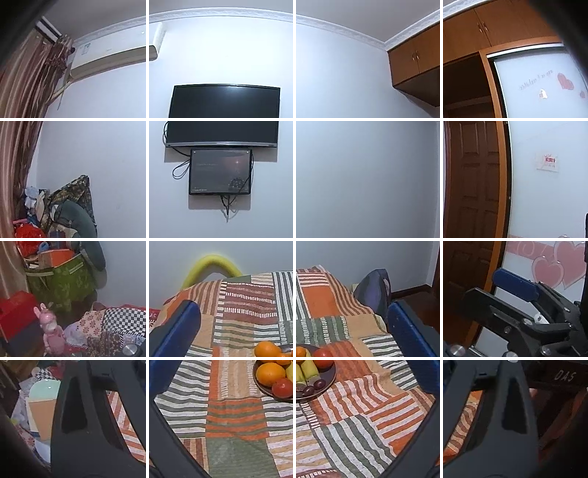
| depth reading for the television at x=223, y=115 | 1214 mm |
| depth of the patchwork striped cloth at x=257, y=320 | 664 mm |
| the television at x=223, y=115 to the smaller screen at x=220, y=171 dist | 366 mm |
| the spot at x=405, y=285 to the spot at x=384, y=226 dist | 723 mm |
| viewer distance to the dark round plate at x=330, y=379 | 423 mm |
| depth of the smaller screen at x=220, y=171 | 1278 mm |
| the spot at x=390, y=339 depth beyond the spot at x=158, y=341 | 498 mm |
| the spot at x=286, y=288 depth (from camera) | 829 mm |
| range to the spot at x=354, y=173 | 1633 mm |
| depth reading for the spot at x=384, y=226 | 1816 mm |
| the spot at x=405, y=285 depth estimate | 2057 mm |
